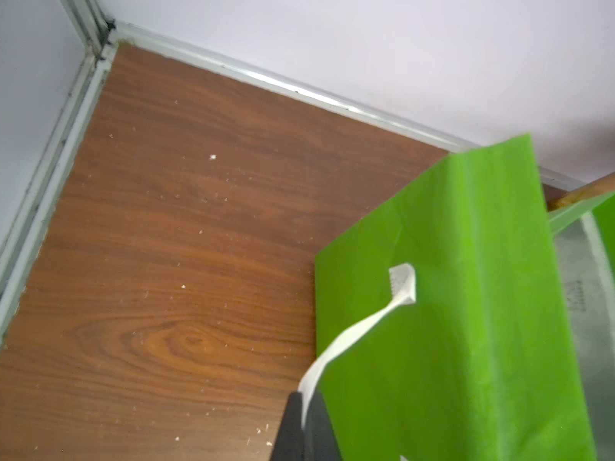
When the spot at pixel (539, 231) and the spot at pixel (44, 340) are compared by distance to the camera, the closer is the spot at pixel (539, 231).
The depth of the spot at pixel (428, 226) is one hundred fifty-eight millimetres.
The range from the camera to the spot at pixel (96, 375) is two hundred sixty millimetres.
